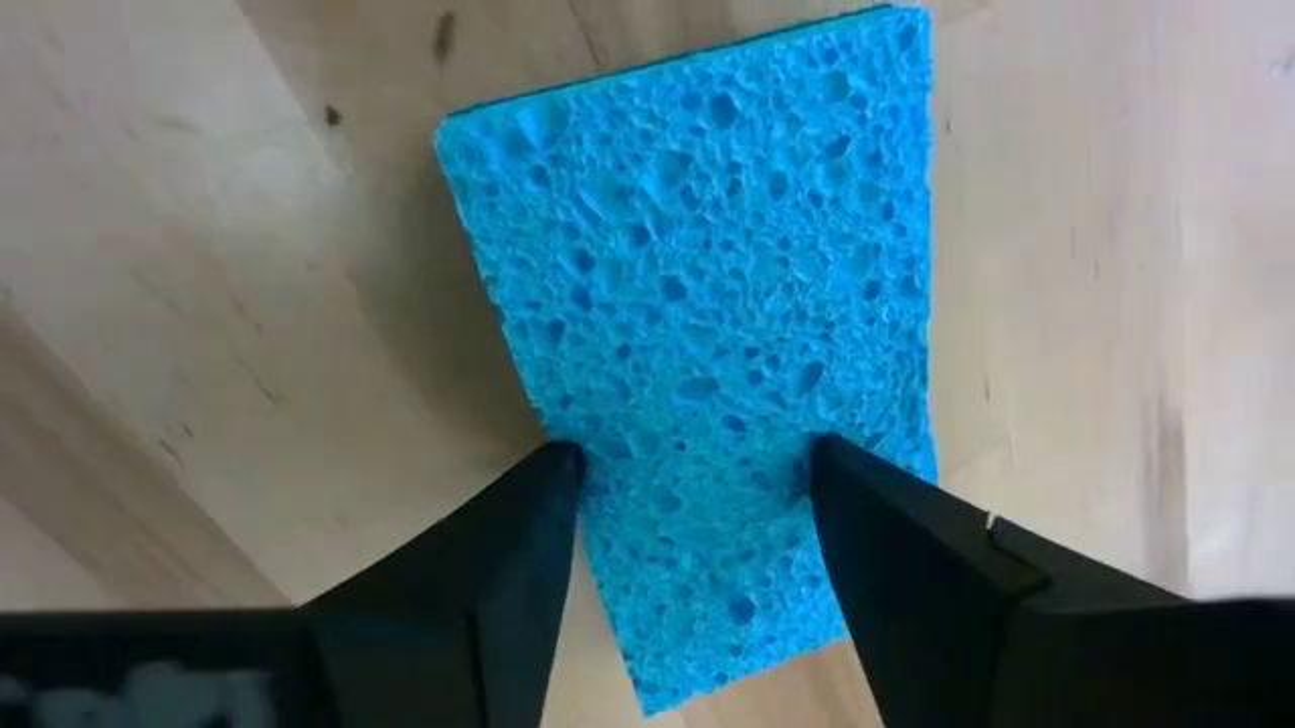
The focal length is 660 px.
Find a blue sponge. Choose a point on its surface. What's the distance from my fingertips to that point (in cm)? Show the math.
Where the fingertips would meet: pixel (707, 471), depth ≈ 10.9 cm
Blue sponge: pixel (709, 304), depth ≈ 9.0 cm
Forward = object depth - fingertip depth = 9.0 - 10.9 = -1.9 cm
Right of the fingertips ≈ -0.2 cm
Down from the fingertips ≈ -2.6 cm
Total distance = sqrt(forward^2 + right^2 + down^2) = sqrt((-1.9)^2 + (-0.2)^2 + (-2.6)^2) = 3.2 cm
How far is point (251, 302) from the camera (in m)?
0.090
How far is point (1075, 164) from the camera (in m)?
0.114
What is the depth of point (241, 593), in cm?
10.5
